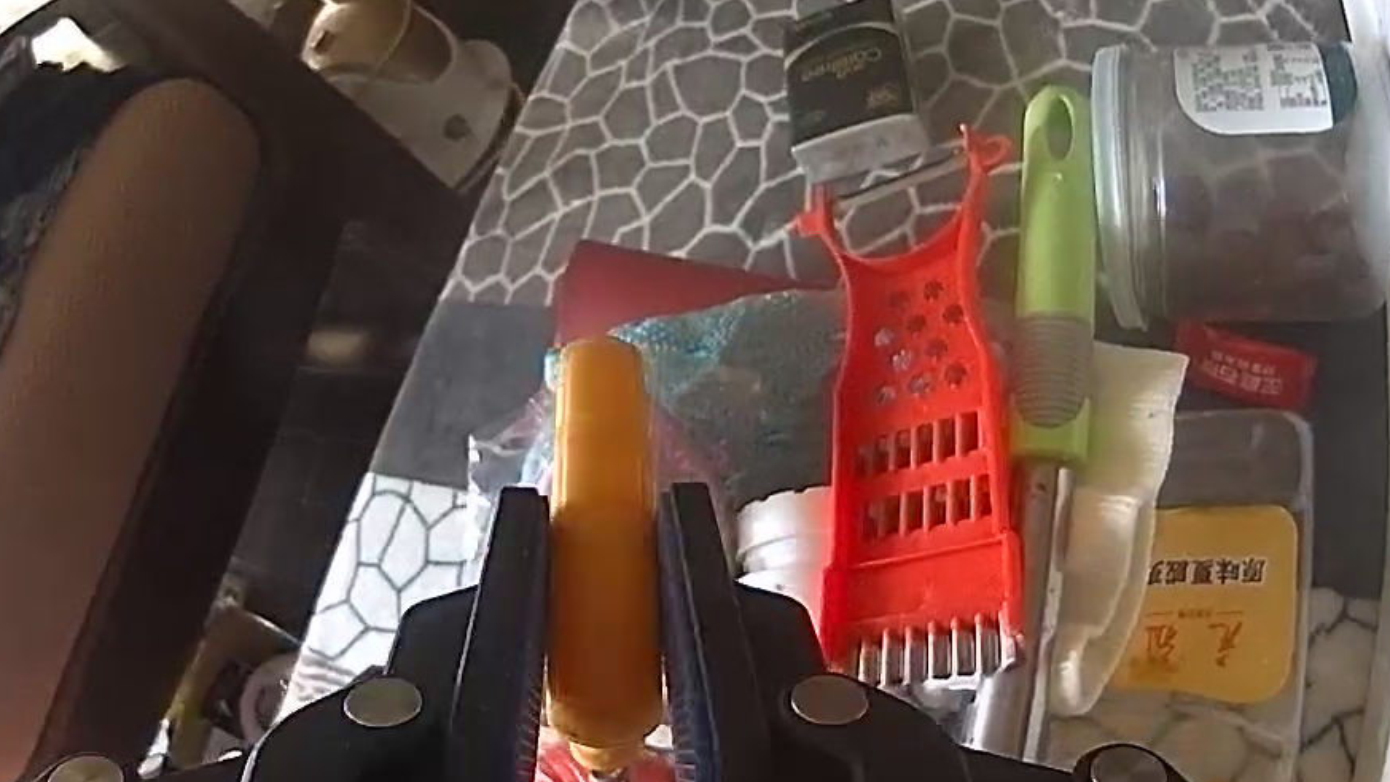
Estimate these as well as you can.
Flicking between left and right images of a stereo camera here, which would appear to jump less: the black packet at [851, 82] or the green-handled peeler? The black packet
In the camera view, does sliding the yellow packet at [1209, 631] toward the handle mean moving it left or right? Left
If you set aside whichever of the orange grater and the black packet at [851, 82] is farther from the camera, is the orange grater what remains? Yes
Quick one: tapping the yellow packet at [1209, 631] to move it nearer the orange grater. left or right side, as seen in the image? Right
If the image were mirrored left to right before planning, on which side, left or right, would the orange grater appear? Left
If you slide a card upward over the picture from the bottom, which of the yellow packet at [1209, 631] or the green-handled peeler disappears sooner? The yellow packet
